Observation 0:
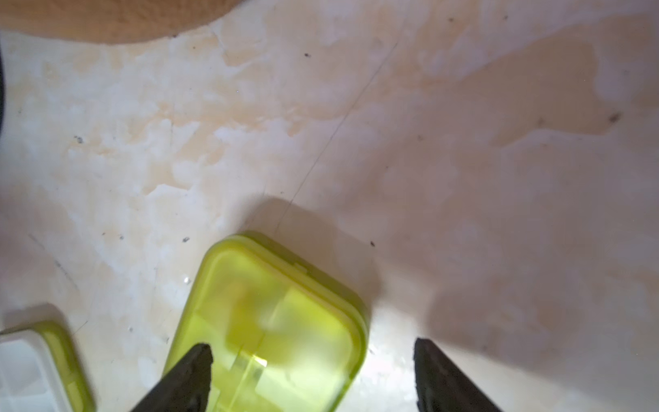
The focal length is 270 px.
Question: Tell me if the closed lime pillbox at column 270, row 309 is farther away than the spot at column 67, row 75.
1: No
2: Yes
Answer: 1

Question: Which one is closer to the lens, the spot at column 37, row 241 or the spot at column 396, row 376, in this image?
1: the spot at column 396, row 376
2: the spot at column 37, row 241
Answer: 1

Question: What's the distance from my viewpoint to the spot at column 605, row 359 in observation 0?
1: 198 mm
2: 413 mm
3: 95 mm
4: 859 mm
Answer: 3

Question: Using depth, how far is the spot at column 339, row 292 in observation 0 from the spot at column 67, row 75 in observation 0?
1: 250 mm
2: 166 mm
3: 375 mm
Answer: 2

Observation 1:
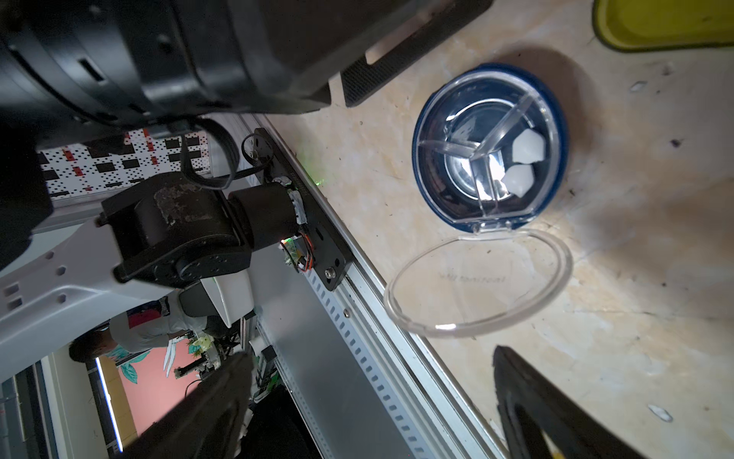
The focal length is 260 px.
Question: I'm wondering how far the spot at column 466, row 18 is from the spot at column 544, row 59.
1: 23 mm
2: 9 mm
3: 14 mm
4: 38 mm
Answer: 4

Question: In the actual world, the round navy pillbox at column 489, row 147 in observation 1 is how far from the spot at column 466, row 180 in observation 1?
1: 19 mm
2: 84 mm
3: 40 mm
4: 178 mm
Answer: 1

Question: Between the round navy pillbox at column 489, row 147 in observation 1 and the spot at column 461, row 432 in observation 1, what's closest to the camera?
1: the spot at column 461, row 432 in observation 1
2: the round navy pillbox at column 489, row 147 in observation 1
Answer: 2

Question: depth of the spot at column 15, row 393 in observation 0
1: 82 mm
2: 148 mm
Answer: 2

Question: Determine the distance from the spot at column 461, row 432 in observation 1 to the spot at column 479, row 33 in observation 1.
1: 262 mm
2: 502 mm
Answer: 1

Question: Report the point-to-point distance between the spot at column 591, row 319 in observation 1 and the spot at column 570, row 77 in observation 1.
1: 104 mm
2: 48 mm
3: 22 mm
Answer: 1

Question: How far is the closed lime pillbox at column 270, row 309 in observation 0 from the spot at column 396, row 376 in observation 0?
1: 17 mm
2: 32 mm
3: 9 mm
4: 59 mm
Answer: 4

